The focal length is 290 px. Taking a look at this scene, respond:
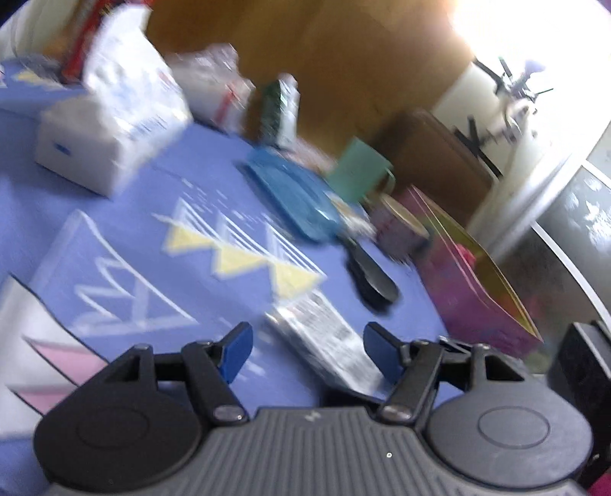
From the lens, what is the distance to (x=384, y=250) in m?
0.38

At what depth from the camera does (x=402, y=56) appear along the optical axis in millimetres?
408

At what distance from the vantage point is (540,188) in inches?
24.12

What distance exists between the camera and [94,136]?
0.13 meters

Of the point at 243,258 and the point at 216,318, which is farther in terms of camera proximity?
the point at 243,258

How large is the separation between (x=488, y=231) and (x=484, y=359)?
81.0 cm

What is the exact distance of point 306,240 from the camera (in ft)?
0.91

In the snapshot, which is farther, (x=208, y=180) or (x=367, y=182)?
(x=367, y=182)

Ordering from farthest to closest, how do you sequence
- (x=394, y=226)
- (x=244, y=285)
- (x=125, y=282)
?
(x=394, y=226)
(x=244, y=285)
(x=125, y=282)

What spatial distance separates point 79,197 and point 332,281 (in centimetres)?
21.6

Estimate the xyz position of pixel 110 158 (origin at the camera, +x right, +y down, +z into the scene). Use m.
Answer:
(-0.129, -0.065, 0.139)

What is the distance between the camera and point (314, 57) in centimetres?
40.0

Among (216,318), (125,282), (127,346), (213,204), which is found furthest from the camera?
(213,204)

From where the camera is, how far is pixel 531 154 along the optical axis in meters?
0.58

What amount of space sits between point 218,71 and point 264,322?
0.37 metres

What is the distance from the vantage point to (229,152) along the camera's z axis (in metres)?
0.33

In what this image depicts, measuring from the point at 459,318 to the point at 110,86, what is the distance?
1.354ft

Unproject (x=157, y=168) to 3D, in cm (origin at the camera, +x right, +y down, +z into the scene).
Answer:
(-13.6, -8.2, 21.5)

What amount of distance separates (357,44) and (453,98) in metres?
0.24

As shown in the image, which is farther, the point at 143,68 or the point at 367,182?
the point at 367,182

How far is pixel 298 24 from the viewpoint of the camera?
353mm

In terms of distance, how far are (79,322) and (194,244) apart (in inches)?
3.89

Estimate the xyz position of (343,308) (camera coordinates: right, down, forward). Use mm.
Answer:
(26, 39, 234)
